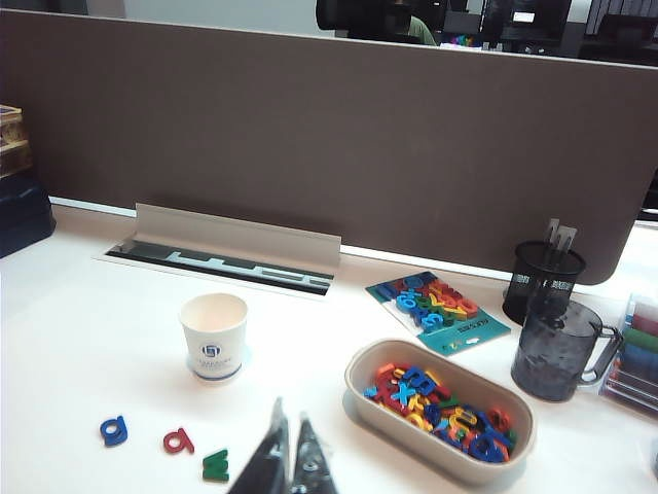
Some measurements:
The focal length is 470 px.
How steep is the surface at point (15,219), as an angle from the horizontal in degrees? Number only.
90

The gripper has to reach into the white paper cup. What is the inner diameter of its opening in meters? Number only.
0.065

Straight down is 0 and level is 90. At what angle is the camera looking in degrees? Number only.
62

